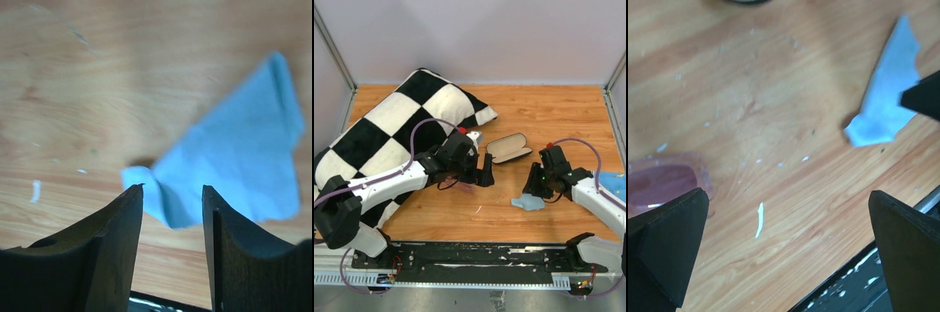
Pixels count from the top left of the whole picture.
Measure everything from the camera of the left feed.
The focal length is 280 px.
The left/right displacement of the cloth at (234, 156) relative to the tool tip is 3.7 centimeters to the right.
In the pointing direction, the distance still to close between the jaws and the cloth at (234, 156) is 2.6 centimeters.
